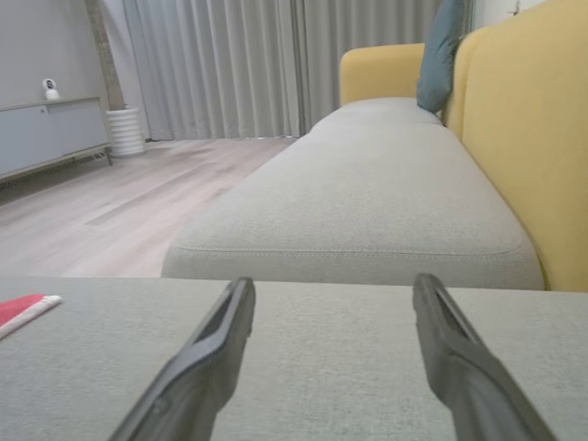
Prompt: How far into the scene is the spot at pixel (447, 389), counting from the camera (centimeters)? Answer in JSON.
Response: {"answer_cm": 8}

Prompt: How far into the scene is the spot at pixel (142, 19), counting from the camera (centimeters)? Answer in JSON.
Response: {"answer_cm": 379}

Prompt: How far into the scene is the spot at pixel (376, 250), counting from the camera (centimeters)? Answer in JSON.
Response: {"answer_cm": 52}

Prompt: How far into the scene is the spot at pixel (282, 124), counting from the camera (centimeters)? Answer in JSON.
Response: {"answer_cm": 381}

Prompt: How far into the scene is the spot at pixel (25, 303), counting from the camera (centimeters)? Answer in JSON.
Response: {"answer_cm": 37}

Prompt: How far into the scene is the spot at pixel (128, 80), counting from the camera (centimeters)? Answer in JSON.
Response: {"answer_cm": 381}

